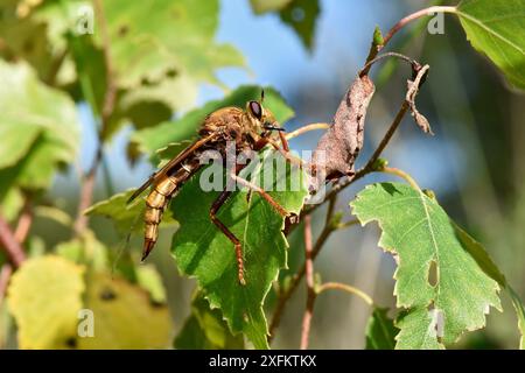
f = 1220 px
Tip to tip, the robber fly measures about 1.0 in.
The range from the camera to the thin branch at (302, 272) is 6.8 in.
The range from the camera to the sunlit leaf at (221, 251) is 6.1 in.
